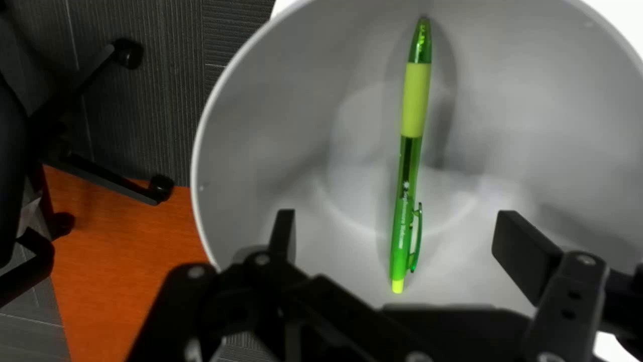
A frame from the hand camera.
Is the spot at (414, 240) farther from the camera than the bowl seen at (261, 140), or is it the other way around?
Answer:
The spot at (414, 240).
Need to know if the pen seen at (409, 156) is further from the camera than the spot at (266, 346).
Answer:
Yep.
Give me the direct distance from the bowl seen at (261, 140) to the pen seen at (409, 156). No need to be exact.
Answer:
About 70 mm.
